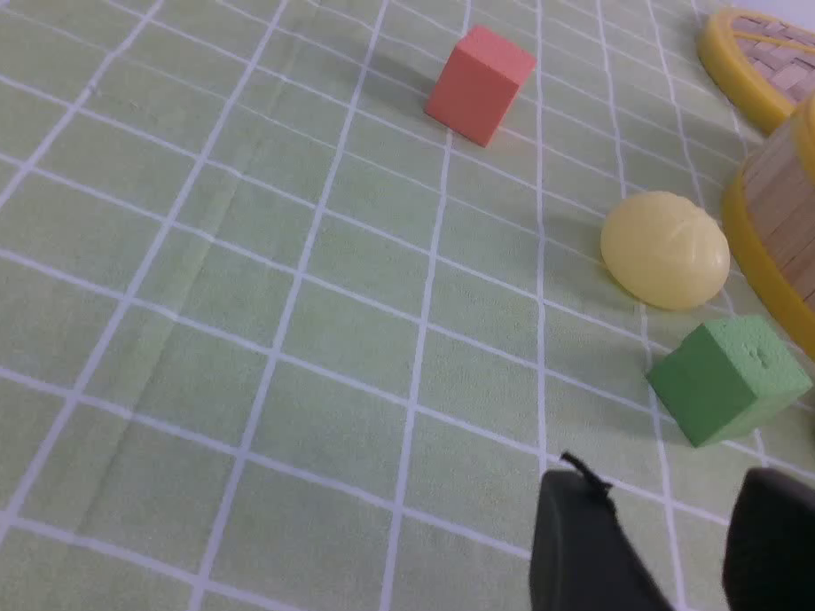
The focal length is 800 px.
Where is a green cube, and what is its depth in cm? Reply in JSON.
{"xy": [730, 378], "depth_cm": 28.3}
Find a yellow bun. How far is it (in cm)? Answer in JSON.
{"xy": [663, 240], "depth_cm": 33.0}
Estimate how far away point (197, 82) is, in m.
0.331
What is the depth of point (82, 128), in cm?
28.6
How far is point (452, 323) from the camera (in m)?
0.292
